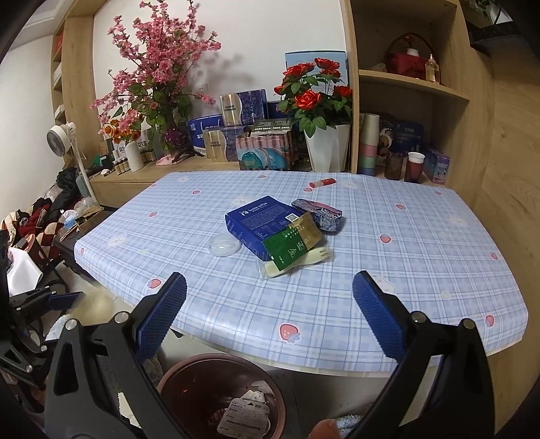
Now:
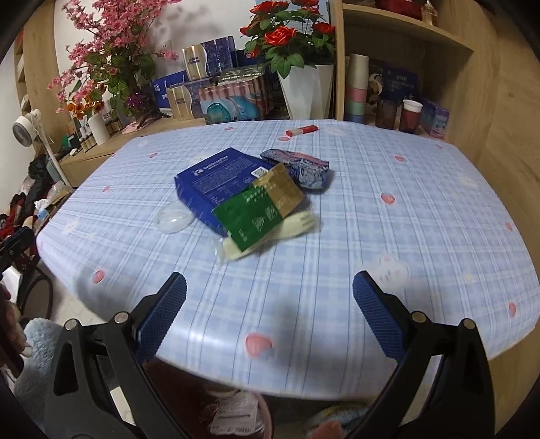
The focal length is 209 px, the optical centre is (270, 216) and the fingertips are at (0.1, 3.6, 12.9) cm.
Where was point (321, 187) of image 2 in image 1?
[335, 230]
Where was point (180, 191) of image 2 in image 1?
[231, 227]
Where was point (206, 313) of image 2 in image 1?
[251, 311]
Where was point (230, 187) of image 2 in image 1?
[271, 226]
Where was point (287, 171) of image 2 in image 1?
[312, 217]
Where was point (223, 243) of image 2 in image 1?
[265, 265]
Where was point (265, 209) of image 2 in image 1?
[297, 243]
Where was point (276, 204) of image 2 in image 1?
[304, 240]
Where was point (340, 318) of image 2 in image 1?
[344, 316]
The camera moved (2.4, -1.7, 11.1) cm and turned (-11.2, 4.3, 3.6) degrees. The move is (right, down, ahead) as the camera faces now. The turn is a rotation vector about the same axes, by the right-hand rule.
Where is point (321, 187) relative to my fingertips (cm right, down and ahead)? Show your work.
In image 1: (335, 230)
Lens distortion: small
Without the rotation = (335, 230) rotated by (11.2, -4.3, -3.6) degrees = (318, 186)
Parallax in x = 318 - 321 = -3 px, too small to triangulate
Depth by eye ≈ 30.5 cm
Right of the camera ≈ 7.7 cm
Down from the camera ≈ -4.4 cm
Offset = (right, down, depth) - fingertips = (7.7, -4.4, 30.5) - (0.1, 3.6, 12.9) = (7.6, -8.0, 17.6) cm
Between the fingers? no
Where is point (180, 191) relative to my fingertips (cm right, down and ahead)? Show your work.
In image 1: (231, 227)
Lens distortion: too large to triangulate
Depth by eye ≈ 29.0 cm
Right of the camera ≈ -13.4 cm
Down from the camera ≈ -3.7 cm
Offset = (right, down, depth) - fingertips = (-13.4, -3.7, 29.0) - (0.1, 3.6, 12.9) = (-13.5, -7.3, 16.1) cm
Between the fingers? no
